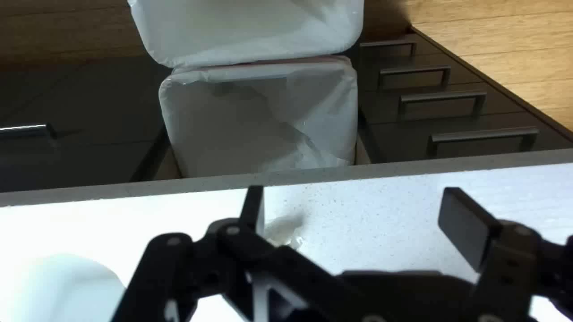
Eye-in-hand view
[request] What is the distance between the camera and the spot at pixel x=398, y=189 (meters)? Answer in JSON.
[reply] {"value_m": 0.49}
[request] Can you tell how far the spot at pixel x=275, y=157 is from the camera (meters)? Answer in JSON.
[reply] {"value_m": 0.80}
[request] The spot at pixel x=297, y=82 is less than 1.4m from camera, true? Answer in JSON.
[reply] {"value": true}
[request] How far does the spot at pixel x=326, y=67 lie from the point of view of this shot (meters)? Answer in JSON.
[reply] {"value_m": 0.60}
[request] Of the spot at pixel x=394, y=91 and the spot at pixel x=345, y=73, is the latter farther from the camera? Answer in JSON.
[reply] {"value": false}
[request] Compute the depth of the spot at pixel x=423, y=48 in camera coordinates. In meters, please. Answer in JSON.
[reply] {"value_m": 1.03}
